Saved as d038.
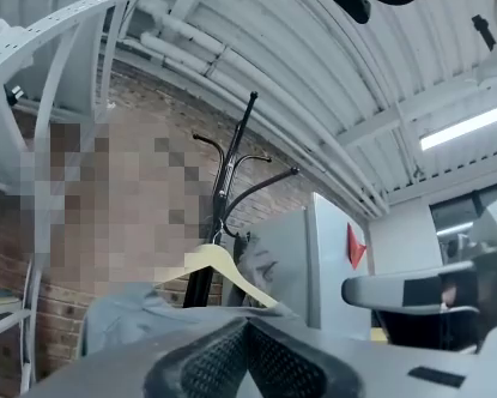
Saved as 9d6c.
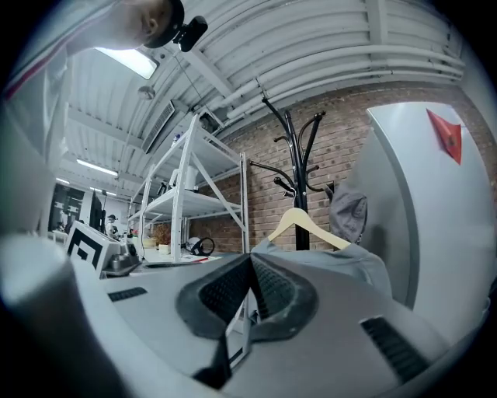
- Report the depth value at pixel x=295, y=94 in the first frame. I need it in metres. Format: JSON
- {"result_m": 1.67}
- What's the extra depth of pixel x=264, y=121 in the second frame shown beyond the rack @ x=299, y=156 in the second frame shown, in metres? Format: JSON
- {"result_m": 0.85}
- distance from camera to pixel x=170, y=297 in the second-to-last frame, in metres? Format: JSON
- {"result_m": 0.74}
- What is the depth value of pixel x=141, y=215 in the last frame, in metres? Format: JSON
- {"result_m": 1.05}
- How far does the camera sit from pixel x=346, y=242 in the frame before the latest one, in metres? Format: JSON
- {"result_m": 0.65}
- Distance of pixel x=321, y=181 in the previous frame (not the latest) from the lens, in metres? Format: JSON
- {"result_m": 2.24}
